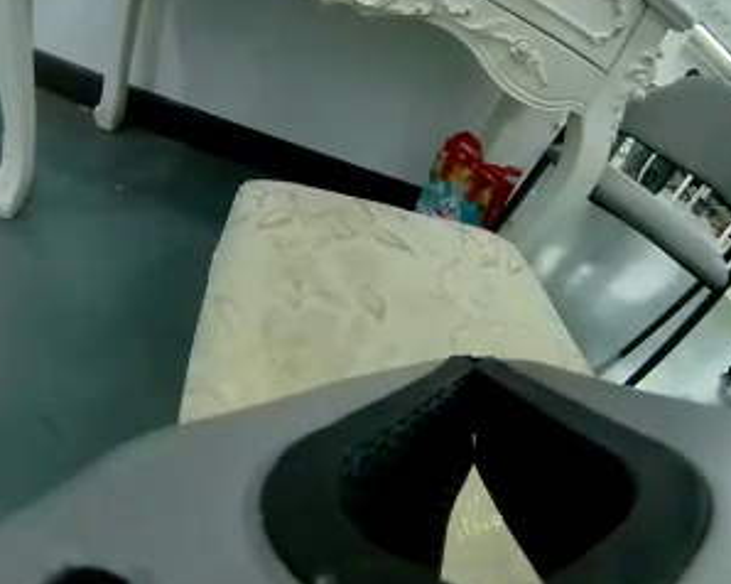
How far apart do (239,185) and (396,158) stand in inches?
16.06

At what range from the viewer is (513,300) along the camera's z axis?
0.850ft

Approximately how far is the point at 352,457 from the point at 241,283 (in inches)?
5.85

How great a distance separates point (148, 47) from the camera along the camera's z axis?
29.71 inches

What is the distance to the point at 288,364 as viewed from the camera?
6.98 inches

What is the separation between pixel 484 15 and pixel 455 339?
386mm

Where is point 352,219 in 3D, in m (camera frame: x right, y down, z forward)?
(-0.010, -0.049, 0.260)

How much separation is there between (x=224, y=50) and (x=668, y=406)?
3.246 feet

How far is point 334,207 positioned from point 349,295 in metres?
0.078

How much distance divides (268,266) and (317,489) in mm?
163

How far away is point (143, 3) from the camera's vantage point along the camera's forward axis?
2.107ft

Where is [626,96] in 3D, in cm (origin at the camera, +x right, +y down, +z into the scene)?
(38.7, -27.9, 40.9)

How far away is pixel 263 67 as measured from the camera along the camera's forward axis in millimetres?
786

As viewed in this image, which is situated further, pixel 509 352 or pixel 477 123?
pixel 477 123

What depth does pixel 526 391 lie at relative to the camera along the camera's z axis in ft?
0.273

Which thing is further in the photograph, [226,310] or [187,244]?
[187,244]

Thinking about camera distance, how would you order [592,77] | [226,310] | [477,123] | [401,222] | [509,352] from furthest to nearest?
1. [477,123]
2. [592,77]
3. [401,222]
4. [509,352]
5. [226,310]

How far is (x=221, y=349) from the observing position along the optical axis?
0.175 meters

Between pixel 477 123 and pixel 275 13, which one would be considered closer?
pixel 275 13

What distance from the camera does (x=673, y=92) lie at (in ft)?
2.134

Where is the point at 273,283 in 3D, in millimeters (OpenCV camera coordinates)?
(-48, -4, 204)

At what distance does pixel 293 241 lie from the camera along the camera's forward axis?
0.746ft

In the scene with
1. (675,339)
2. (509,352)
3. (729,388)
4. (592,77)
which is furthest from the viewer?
(729,388)
